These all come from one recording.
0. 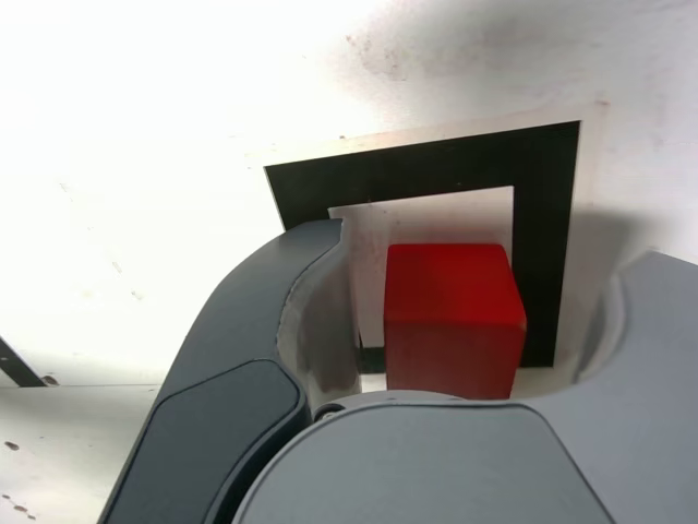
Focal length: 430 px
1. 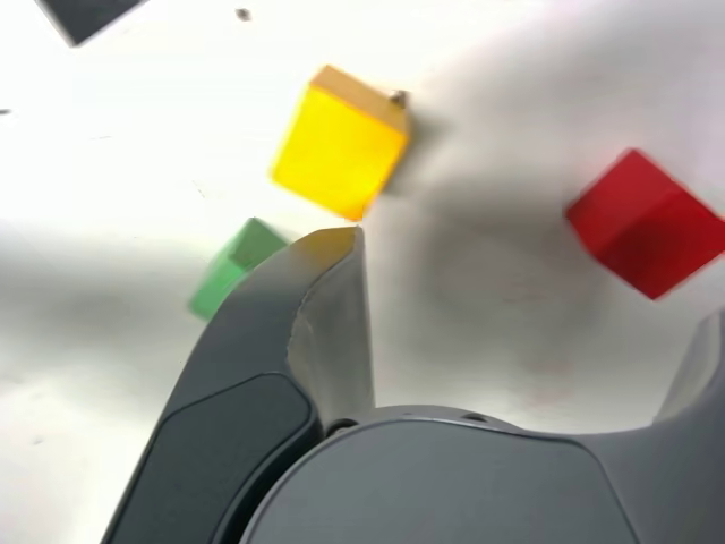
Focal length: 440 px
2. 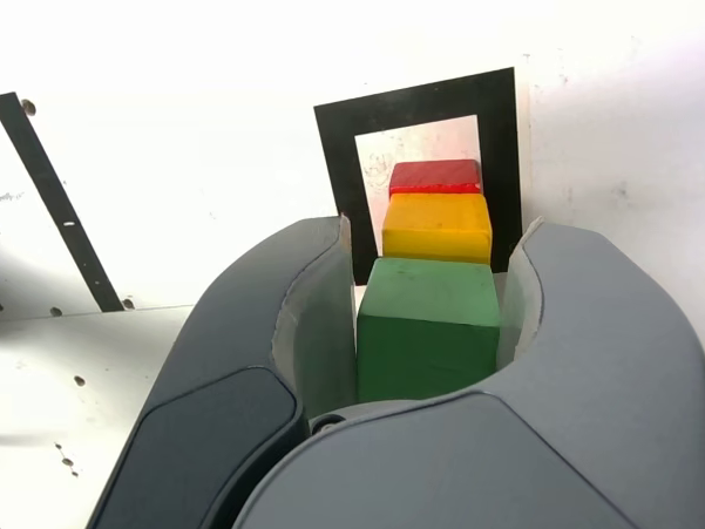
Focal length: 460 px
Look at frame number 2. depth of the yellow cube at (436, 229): 17.0 centimetres
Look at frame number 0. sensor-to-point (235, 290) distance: 9.2 centimetres
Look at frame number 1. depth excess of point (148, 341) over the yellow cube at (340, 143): 12.4 centimetres
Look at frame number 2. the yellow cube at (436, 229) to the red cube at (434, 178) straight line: 4.7 centimetres
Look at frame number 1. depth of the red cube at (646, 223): 16.8 centimetres
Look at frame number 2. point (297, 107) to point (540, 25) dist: 11.9 centimetres
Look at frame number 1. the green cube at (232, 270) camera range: 19.5 centimetres
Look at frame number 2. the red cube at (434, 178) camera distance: 20.9 centimetres
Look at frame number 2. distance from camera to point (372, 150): 23.9 centimetres
